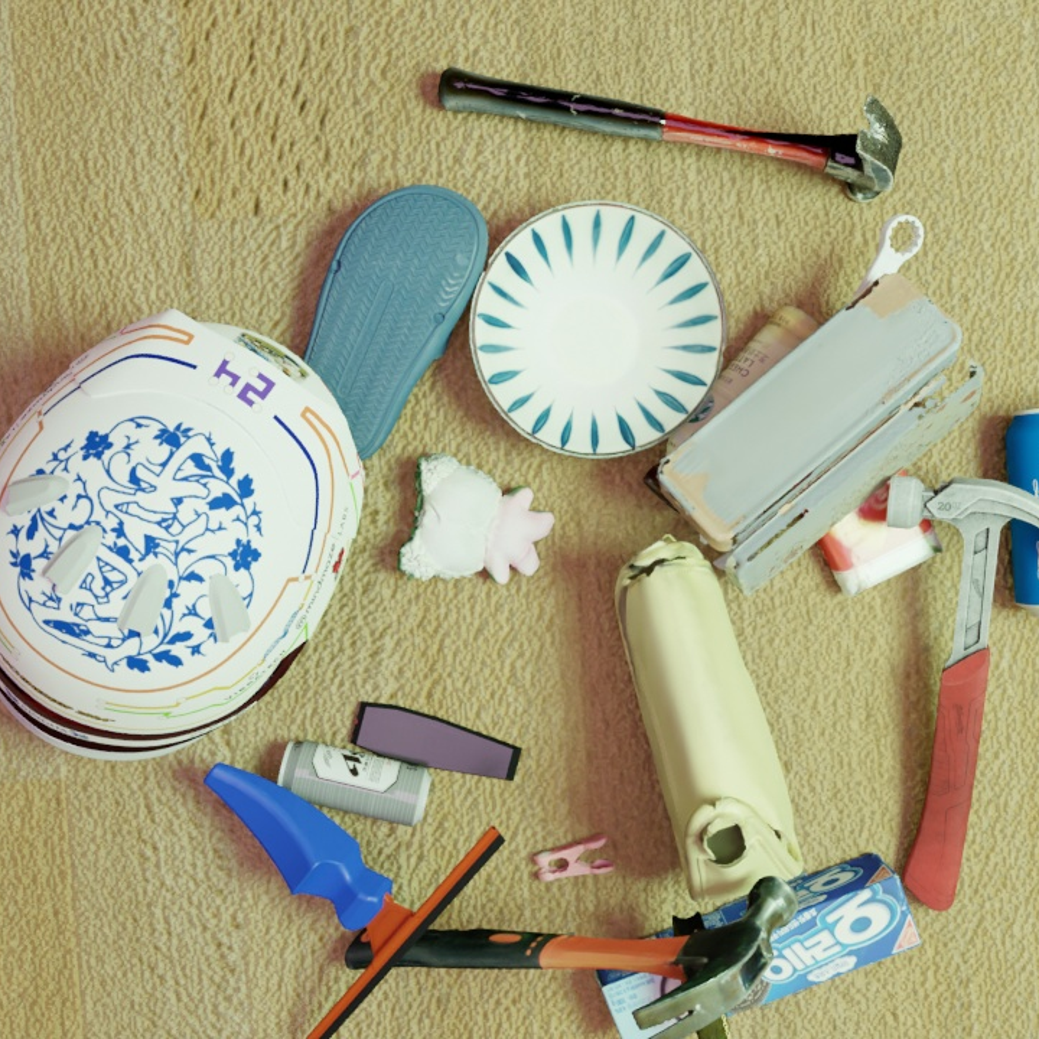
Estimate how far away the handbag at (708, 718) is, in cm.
90.0
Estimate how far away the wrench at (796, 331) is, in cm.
92.2
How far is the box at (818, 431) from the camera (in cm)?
90.2
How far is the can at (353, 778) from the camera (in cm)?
96.4
